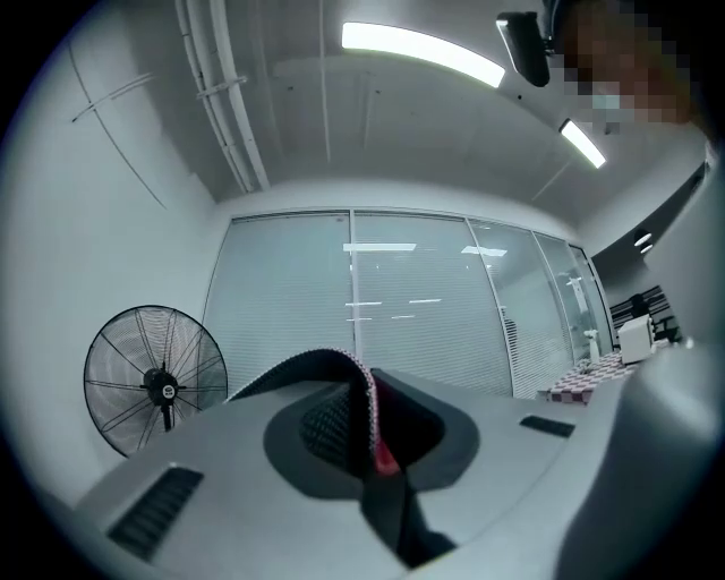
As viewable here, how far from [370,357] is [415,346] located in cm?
26.9

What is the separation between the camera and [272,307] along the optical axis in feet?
3.178

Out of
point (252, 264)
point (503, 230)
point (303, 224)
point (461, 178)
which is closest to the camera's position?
point (252, 264)

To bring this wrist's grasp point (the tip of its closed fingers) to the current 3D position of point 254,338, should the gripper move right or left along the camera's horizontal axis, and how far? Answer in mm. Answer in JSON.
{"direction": "left", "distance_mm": 636}

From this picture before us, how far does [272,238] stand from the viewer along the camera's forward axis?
3.773 feet

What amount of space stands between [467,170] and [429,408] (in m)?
2.734

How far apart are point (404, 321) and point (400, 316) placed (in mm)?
39

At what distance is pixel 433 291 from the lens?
1089 millimetres

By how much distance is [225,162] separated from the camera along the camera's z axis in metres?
1.213

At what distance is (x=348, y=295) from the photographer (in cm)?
103.6

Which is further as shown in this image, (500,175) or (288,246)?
(500,175)

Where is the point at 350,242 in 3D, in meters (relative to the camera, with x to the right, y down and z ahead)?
(-0.074, -0.330, 1.178)

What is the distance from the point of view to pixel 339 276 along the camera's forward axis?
3.529 ft

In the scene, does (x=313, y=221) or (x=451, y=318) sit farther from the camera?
(x=313, y=221)

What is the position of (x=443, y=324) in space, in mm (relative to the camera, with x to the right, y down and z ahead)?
(522, 222, 1010)

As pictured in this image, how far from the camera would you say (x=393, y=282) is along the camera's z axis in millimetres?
1089

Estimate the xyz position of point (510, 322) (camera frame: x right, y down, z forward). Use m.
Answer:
(1.132, 0.248, 1.044)

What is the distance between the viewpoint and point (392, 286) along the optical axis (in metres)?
1.081

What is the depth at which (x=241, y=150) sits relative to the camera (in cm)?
95.7

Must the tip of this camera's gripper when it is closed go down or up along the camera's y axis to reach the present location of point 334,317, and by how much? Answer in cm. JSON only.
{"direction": "down", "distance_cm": 11.1}

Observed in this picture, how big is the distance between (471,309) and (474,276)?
274mm

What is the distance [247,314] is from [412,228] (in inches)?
52.30

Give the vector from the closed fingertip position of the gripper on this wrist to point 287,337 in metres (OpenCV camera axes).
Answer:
(-0.431, 0.218, 0.805)

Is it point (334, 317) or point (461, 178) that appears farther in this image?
point (461, 178)

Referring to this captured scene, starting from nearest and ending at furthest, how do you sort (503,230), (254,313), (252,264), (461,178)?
(254,313) < (252,264) < (503,230) < (461,178)

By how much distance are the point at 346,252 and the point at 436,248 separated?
2.256ft

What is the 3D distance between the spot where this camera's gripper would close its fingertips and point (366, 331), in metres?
0.874
